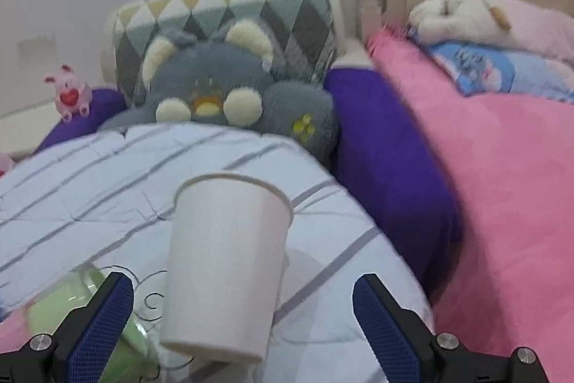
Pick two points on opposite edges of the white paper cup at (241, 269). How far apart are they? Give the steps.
Real size ≈ 5.7 cm
Edge pixels: (168, 257), (282, 277)
Size in the image = √((282 - 168)² + (277 - 257)²) = 116 px
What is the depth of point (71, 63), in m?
1.080
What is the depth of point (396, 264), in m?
0.188
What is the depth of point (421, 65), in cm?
69.1
